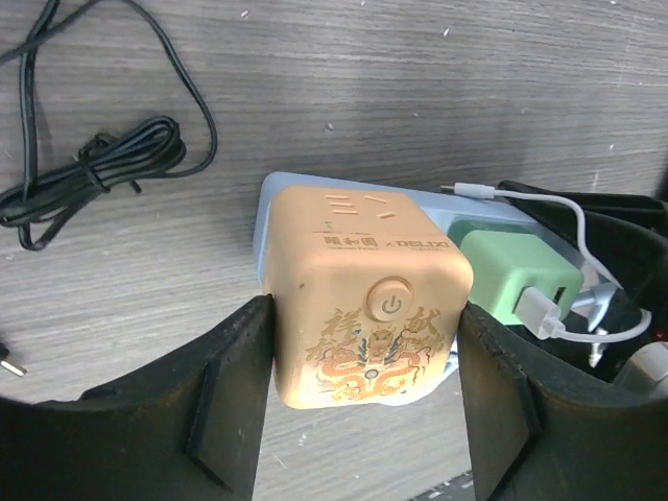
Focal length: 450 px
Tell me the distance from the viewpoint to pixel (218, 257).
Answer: About 20.1 centimetres.
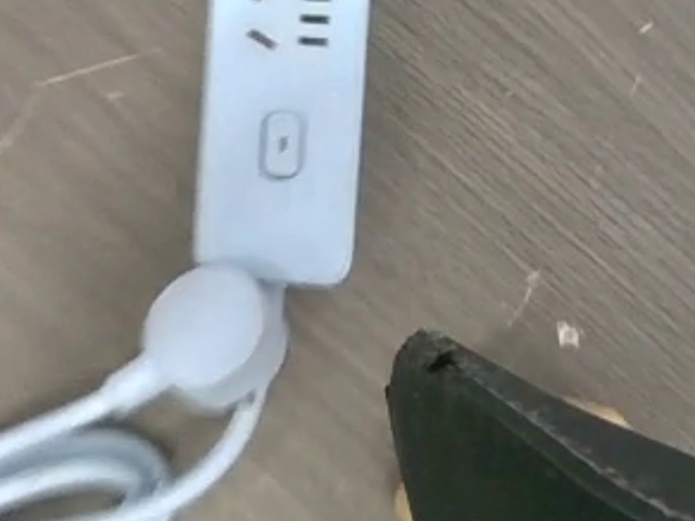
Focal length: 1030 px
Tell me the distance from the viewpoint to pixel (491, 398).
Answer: About 12.0 centimetres.
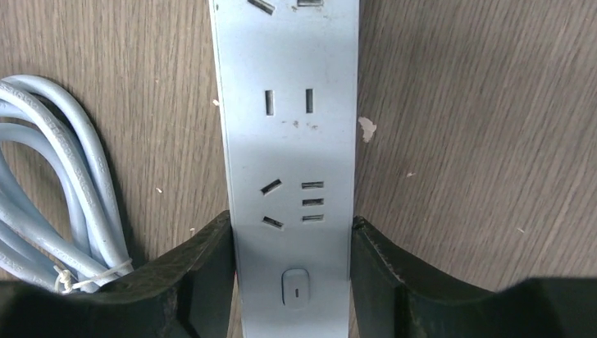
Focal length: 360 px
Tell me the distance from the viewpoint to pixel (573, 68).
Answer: About 13.3 centimetres.
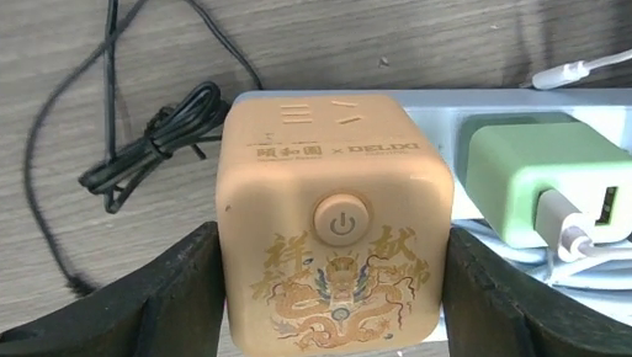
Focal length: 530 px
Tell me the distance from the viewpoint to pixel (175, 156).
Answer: About 21.4 centimetres.
